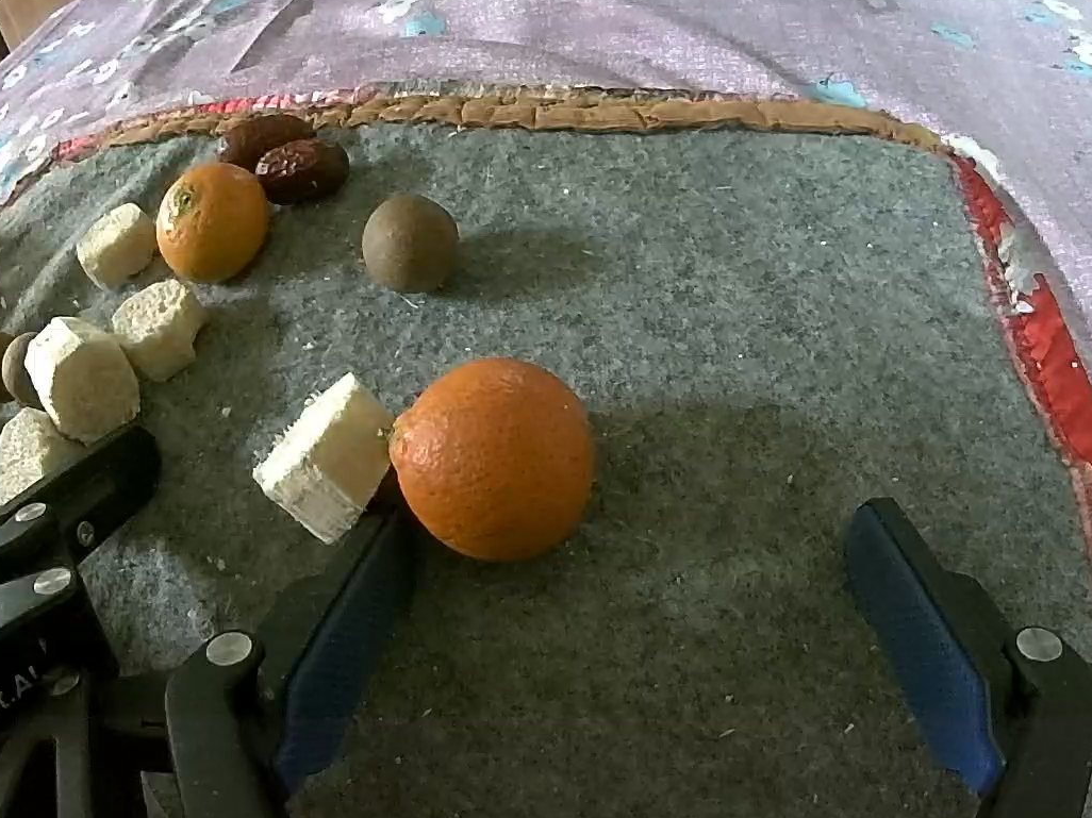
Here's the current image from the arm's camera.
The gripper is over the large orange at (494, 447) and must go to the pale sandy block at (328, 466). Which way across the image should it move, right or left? left
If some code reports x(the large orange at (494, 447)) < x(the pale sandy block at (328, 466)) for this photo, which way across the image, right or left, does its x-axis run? left
